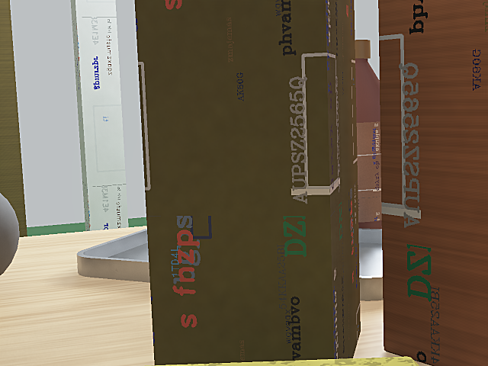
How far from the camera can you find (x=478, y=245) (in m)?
0.278

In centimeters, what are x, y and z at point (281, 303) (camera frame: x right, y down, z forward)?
(1.3, 4.0, 25.3)

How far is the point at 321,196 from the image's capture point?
9.64 inches

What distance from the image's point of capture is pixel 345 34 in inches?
11.43

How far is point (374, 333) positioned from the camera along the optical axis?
34.3cm

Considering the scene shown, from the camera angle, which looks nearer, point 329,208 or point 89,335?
point 329,208

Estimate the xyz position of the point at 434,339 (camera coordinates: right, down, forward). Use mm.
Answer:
(75, 62, 298)

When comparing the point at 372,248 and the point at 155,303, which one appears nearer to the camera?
the point at 155,303

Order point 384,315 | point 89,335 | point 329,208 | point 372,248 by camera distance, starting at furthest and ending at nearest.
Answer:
1. point 372,248
2. point 89,335
3. point 384,315
4. point 329,208

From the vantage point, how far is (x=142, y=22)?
252 millimetres

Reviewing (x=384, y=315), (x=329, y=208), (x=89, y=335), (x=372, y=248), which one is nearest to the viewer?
(x=329, y=208)

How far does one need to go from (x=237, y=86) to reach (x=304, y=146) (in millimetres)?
30

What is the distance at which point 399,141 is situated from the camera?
11.83 inches

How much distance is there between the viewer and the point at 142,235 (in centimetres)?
54.9

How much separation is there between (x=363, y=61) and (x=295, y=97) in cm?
31.5

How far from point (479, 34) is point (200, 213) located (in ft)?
0.384

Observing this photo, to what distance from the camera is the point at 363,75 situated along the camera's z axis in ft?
1.765

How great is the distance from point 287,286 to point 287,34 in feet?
0.270

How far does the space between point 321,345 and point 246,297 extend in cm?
3.0

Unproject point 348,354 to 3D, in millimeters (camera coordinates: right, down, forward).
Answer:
(41, 67, 295)

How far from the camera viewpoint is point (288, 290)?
0.252 metres
